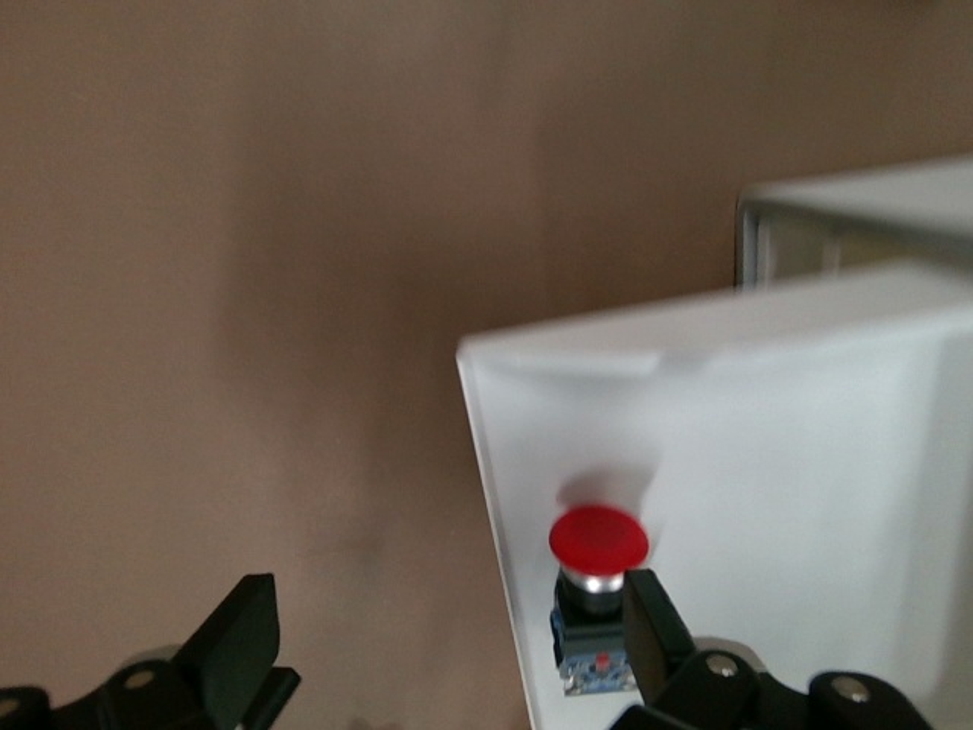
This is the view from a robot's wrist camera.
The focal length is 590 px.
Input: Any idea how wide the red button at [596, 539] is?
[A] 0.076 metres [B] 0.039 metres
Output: [B]
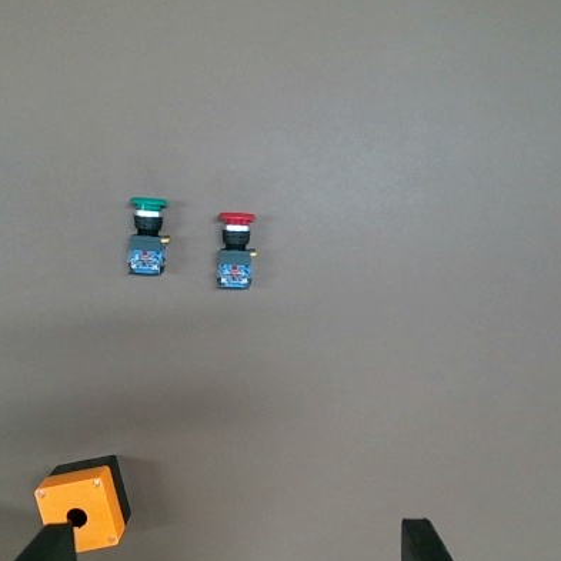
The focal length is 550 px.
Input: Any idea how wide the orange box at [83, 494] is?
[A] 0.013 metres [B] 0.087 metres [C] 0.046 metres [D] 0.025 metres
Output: [B]
